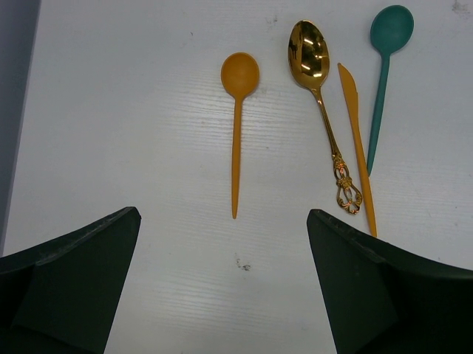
**Question:** Measured against the orange spoon at (240, 71), does the orange knife at (350, 92) sit left or right in the frame?
**Answer:** Right.

**Question:** To put the teal spoon at (393, 25) where the orange spoon at (240, 71) is, should it go right or left in the photo?
**Answer:** Left.

**Question:** Which way — left or right — should the gripper slide to line up with the gold spoon at (307, 51)?
**Answer:** Right.

